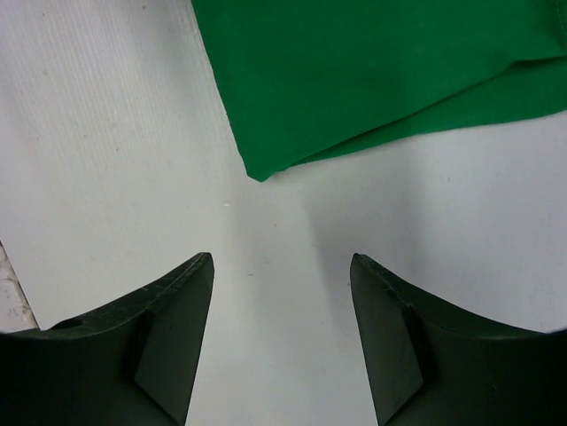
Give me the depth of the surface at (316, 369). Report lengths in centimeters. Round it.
26 centimeters from the camera.
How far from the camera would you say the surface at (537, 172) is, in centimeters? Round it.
I'd estimate 19 centimeters.
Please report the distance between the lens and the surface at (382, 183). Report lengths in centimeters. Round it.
Maybe 21 centimeters.
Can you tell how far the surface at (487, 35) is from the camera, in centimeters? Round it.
17 centimeters from the camera.
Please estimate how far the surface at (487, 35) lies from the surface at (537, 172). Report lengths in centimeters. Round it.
Estimated: 8 centimeters.
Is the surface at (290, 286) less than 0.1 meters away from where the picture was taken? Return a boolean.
false
